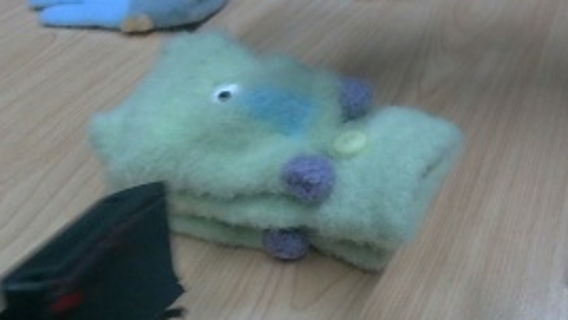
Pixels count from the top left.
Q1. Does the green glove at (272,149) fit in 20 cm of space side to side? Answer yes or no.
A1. yes

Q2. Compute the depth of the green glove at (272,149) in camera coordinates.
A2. 14.5 cm

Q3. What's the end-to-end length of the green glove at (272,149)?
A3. 10.8 cm

